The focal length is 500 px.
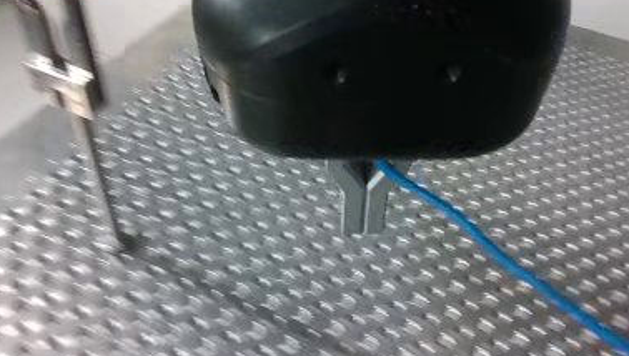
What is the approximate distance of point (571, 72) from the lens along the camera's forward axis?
0.537 meters

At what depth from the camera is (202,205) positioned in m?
0.349

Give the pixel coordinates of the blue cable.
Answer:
(500, 255)

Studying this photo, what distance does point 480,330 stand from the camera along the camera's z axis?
297mm

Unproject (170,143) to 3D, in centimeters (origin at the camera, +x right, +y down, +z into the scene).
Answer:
(-11.0, -2.6, 38.9)

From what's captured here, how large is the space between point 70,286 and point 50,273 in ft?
0.053

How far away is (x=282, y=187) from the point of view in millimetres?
369

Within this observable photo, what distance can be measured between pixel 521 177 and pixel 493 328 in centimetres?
15.0

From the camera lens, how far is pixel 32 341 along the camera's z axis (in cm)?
26.5

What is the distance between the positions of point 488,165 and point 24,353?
0.342m

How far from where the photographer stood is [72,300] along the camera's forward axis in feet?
0.935

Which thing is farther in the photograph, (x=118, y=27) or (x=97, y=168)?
(x=118, y=27)

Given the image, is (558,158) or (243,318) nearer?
(243,318)

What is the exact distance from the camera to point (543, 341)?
11.57 inches

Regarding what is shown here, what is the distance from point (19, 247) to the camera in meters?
0.308

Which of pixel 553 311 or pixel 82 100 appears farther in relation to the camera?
pixel 553 311

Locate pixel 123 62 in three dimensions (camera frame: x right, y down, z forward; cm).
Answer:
(-17.2, -10.4, 46.4)

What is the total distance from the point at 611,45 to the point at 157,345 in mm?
594
